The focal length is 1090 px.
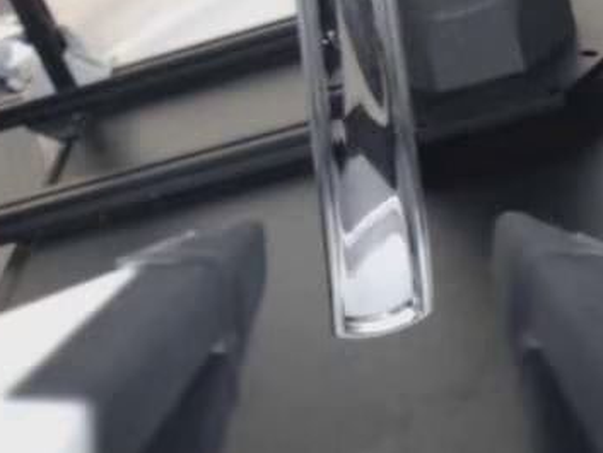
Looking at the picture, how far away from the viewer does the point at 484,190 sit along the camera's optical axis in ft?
1.970

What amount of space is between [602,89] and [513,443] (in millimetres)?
283

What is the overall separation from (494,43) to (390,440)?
27.3cm

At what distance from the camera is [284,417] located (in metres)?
0.500

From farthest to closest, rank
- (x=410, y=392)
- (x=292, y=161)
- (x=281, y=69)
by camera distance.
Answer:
(x=281, y=69), (x=292, y=161), (x=410, y=392)

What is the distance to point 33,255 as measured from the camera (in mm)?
711

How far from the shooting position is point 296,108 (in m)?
0.764

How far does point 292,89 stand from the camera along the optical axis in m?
0.791

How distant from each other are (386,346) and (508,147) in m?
0.172

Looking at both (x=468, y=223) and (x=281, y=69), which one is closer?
(x=468, y=223)

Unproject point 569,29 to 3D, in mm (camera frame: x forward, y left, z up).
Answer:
(657, -163, 120)

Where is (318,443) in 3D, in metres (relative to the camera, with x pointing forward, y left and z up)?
(0.479, -0.008, -0.096)

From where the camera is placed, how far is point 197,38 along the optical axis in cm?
95.1

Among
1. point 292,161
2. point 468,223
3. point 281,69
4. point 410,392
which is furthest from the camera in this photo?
point 281,69

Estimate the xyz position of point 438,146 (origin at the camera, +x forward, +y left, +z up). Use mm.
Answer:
(655, -82, 48)

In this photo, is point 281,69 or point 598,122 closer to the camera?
point 598,122

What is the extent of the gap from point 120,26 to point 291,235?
38.8cm

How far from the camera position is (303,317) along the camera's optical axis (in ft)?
1.836

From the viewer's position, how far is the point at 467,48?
637mm

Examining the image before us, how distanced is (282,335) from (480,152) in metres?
0.172

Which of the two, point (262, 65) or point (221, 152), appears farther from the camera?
point (262, 65)

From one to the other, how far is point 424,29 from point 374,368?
0.223m

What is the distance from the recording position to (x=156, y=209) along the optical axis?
70.7cm
